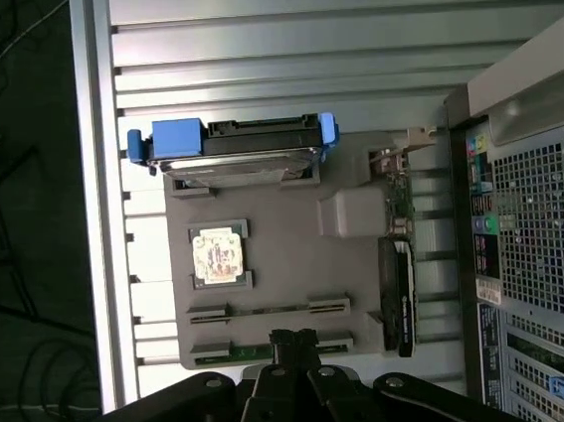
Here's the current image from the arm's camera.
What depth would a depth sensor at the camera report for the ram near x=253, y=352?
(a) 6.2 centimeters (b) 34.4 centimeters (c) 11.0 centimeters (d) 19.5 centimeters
b
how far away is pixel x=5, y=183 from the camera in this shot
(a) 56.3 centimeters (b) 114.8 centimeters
b
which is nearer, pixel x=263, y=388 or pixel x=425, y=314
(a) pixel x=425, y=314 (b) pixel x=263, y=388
b
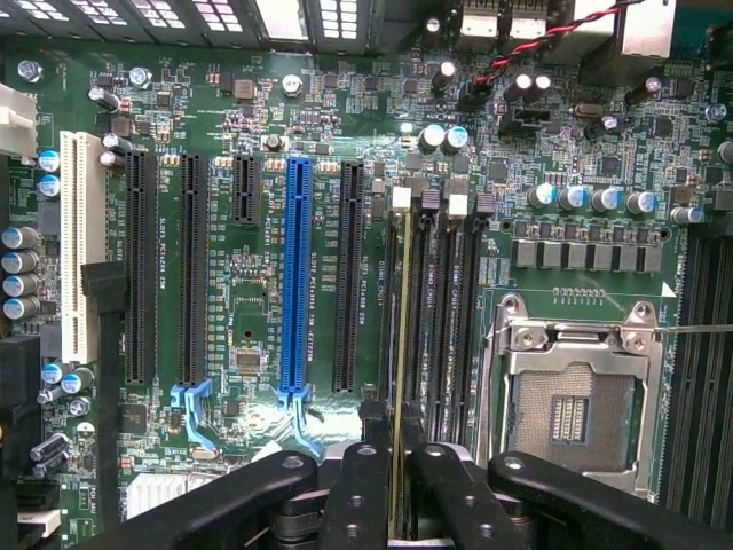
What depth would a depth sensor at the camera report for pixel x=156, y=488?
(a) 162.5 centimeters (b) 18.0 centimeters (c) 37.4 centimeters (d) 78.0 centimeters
b
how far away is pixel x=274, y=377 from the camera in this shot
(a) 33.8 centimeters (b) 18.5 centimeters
b
